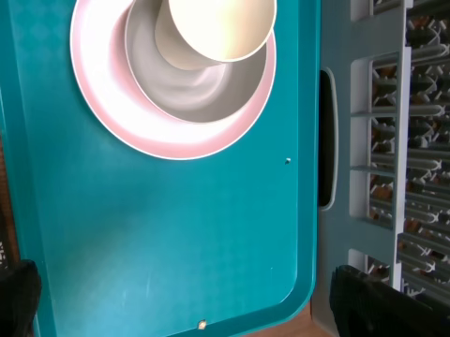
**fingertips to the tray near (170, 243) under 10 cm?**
no

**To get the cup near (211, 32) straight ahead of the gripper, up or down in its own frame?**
up

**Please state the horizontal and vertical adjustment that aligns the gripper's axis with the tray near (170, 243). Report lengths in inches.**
0.6 in left, 5.2 in down

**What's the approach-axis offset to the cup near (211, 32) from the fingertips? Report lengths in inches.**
roughly 5.6 in

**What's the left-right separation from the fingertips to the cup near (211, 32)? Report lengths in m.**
0.017 m right

